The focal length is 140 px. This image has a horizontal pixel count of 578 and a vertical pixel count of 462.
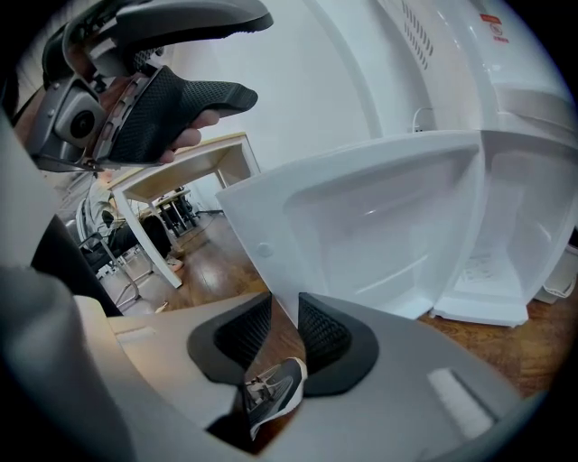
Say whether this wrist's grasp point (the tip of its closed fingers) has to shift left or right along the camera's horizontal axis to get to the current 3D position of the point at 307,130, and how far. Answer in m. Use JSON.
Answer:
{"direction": "right", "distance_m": 0.068}

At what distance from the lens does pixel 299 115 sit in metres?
0.365

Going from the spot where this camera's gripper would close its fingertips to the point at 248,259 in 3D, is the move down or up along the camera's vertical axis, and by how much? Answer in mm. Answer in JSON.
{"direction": "down", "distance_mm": 127}

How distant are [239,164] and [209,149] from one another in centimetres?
39.0

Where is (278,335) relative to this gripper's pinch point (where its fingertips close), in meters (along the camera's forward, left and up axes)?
(0.215, 0.020, -0.250)

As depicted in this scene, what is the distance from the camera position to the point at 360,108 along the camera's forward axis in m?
0.249

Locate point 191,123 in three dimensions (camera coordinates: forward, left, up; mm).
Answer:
(82, 79, 86)

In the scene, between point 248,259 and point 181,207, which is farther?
point 181,207

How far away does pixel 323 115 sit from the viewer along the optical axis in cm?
31.9

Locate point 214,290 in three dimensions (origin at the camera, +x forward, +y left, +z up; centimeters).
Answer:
(57.8, 35.5, -30.6)

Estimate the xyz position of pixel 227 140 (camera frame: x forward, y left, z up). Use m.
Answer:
(0.872, 0.456, 0.648)

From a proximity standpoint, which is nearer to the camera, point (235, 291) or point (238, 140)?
point (235, 291)

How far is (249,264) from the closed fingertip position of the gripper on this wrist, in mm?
618

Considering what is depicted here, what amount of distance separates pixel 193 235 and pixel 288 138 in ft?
6.306

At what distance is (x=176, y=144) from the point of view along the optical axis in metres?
0.082

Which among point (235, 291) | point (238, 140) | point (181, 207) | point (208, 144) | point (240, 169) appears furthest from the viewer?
point (181, 207)

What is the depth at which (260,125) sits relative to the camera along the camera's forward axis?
0.493 metres

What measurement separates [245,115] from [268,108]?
0.548 feet

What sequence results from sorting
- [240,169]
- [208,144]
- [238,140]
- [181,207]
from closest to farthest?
[208,144] < [238,140] < [240,169] < [181,207]

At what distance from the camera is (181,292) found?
628 mm

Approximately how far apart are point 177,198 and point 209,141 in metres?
2.598

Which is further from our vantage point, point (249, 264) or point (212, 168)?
point (212, 168)

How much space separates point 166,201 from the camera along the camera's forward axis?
7.395 ft

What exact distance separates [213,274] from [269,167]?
65.2cm

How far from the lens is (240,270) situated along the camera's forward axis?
2.164 ft

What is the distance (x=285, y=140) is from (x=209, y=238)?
4.158 feet

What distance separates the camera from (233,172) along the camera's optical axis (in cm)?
134.8
